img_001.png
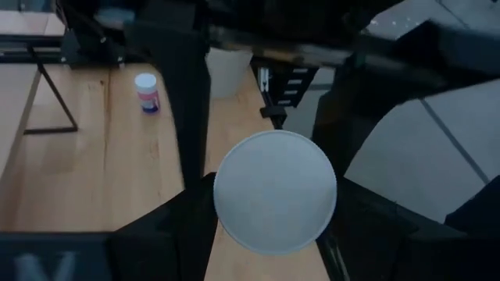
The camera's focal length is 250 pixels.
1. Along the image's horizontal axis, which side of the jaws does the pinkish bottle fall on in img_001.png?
left
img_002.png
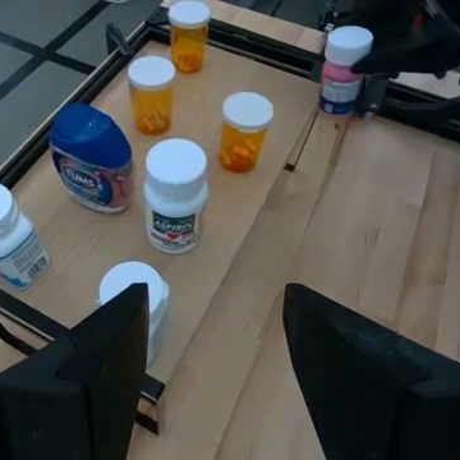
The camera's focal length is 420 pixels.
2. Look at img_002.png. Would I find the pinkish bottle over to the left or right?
right
